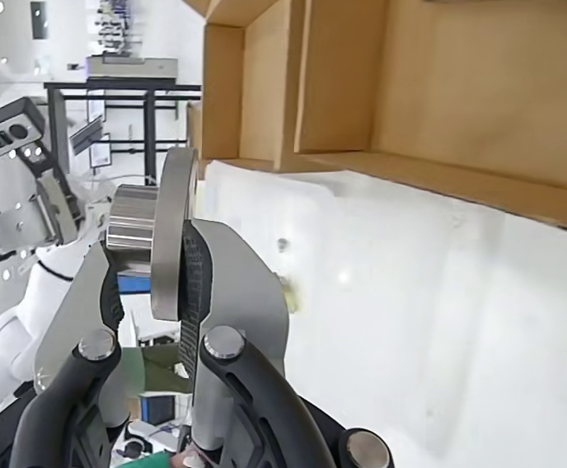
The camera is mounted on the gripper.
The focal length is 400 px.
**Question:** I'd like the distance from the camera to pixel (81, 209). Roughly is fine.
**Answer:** 15 in

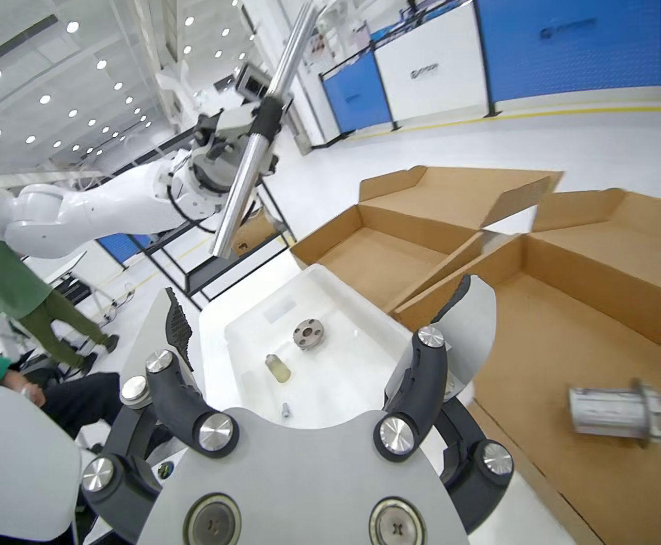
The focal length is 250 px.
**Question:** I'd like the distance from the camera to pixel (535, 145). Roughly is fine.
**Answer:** 70 in

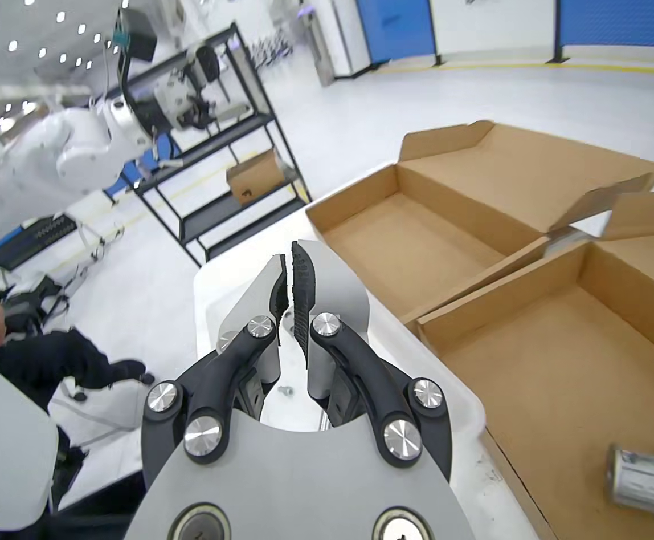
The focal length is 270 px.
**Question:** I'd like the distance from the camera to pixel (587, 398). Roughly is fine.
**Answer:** 10 in

